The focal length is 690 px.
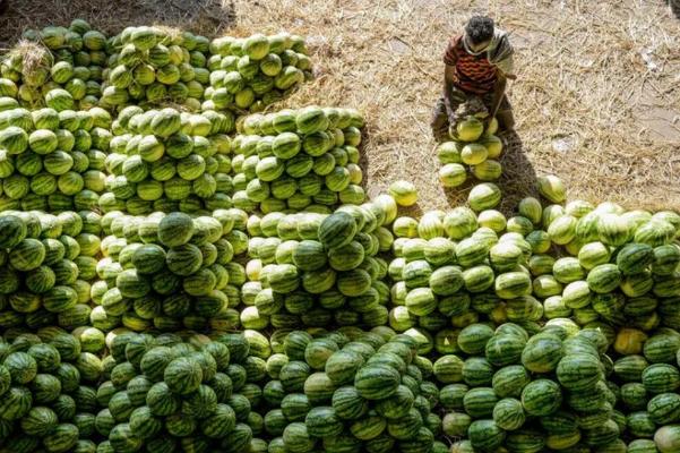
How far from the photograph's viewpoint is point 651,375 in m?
4.58

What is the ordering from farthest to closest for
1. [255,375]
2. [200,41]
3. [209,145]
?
[200,41] → [209,145] → [255,375]

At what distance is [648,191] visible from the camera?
19.2 feet

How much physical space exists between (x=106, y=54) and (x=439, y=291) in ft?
13.6

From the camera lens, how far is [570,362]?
4.21 meters

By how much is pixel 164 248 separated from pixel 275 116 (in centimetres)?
150

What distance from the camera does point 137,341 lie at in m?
4.60

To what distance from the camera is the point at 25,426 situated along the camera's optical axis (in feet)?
14.2

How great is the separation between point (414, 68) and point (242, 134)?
6.08 feet

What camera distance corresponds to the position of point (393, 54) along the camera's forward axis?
6.91 m

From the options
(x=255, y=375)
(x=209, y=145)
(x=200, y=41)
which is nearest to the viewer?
(x=255, y=375)

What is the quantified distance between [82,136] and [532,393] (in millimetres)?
4139

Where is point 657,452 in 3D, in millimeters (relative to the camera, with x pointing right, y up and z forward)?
(2023, -1436, 4391)

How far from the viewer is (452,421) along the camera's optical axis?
15.0 ft

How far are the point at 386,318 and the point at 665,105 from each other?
351cm

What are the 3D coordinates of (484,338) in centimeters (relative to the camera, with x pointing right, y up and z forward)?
(100, -77, 474)

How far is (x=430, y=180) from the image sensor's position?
19.7ft

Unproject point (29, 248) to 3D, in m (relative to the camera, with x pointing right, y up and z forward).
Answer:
(-2.16, -0.15, 4.81)

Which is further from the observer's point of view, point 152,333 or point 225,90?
point 225,90

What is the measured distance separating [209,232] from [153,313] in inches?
27.7

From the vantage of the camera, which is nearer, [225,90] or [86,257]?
[86,257]

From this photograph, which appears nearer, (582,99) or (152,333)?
(152,333)

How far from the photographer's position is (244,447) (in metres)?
4.41
